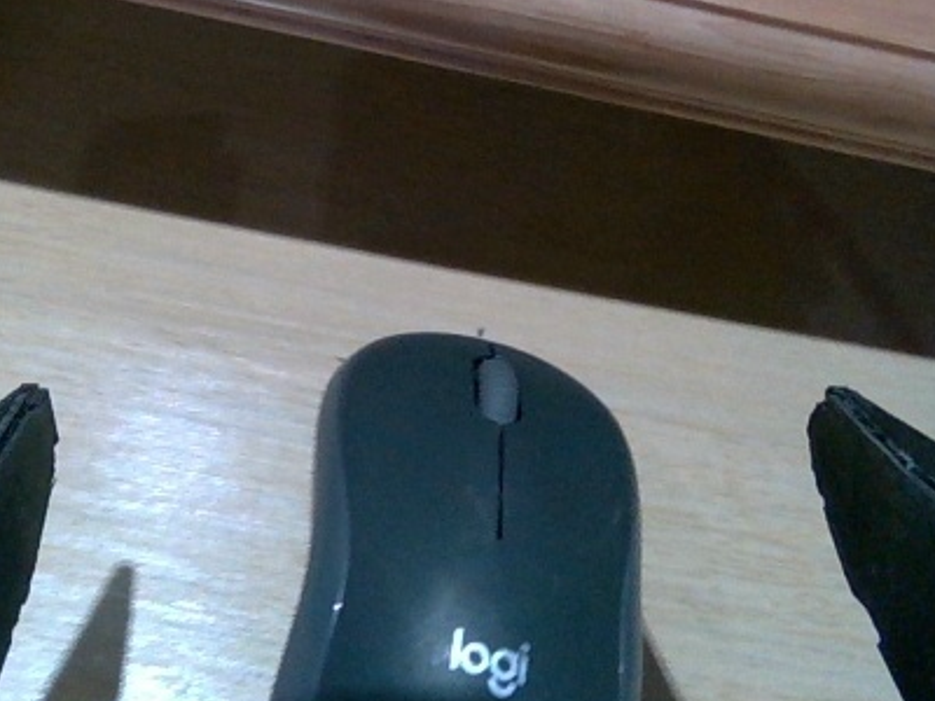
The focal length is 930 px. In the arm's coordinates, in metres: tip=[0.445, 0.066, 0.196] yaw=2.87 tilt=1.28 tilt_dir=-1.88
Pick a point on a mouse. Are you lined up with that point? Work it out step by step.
Mouse: at (452, 575)
Going straight down, the gripper lands at: (367, 560)
Error right in the picture ≈ 0.011 m
Error up in the picture ≈ -0.002 m
Picture right, in the arm's axes = (cos(yaw), sin(yaw)) = (cos(2.87), sin(2.87)) = (-0.963, 0.268)
Picture up, in the arm's axes = (-sin(yaw), cos(yaw)) = (-0.268, -0.963)
Move = error right · picture right + error up · picture up = 0.011 · (-0.963, 0.268) + (-0.002) · (-0.268, -0.963) = (-0.010, 0.005) m
Target = tip + move = (0.445, 0.066) + (-0.010, 0.005) = (0.435, 0.071) m
Distance to move = √((-0.010)² + 0.005²) = 0.011 m
Lined up (within 0.02 m)? 0.011 < 0.02, so yes
